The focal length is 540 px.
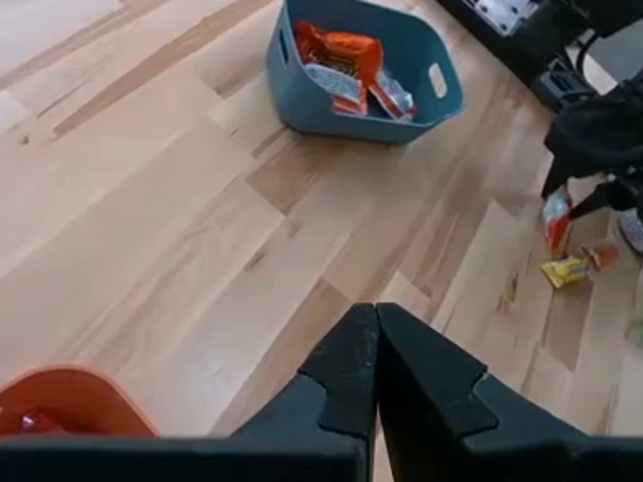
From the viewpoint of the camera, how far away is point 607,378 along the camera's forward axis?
0.462 m

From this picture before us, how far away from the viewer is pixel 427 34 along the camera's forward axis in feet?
1.518

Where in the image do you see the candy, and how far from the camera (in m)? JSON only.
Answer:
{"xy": [559, 226], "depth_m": 0.497}

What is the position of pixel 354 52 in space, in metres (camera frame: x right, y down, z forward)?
(0.027, -0.153, 0.435)

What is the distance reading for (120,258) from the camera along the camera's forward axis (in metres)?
0.312

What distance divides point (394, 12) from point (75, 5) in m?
0.246

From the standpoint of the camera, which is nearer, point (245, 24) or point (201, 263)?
point (201, 263)

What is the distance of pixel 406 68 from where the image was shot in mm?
481

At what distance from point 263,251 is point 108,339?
0.112m

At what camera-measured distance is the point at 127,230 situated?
0.322 meters

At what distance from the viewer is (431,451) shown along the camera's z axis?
68 millimetres

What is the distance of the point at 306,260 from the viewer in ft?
1.219

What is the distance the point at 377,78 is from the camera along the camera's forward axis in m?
0.448

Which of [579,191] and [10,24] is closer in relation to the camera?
[10,24]

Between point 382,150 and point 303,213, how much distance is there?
0.362 ft

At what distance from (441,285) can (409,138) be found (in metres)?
0.124

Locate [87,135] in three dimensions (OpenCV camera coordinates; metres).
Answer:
(-0.146, -0.066, 0.336)
